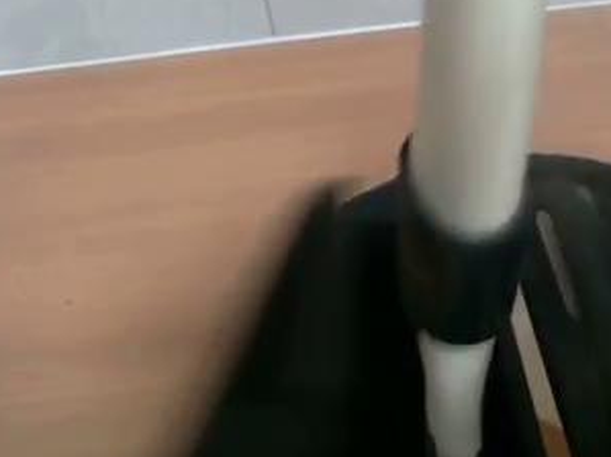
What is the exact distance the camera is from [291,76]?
58.2 cm

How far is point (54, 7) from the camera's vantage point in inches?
25.37

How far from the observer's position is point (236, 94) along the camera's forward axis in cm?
58.2

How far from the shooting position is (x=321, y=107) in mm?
553

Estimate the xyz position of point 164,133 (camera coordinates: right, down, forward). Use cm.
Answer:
(-11.4, -8.0, 57.3)

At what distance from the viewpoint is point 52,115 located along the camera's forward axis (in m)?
0.612

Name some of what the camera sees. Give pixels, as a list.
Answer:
- utensil (479, 39)

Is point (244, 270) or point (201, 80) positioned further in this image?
point (201, 80)

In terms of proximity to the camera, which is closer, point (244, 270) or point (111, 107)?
point (244, 270)

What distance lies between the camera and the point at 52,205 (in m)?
0.528

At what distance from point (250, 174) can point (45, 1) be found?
278mm

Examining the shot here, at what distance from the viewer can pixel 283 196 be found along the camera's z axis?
506 millimetres

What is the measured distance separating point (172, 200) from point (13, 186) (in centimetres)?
13.0

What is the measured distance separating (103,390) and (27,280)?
0.114 m

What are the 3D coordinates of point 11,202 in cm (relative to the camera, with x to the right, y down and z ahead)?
(-21.9, -2.0, 53.5)

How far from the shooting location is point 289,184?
513mm

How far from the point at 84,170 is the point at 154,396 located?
0.741 ft

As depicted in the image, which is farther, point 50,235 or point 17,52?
point 17,52
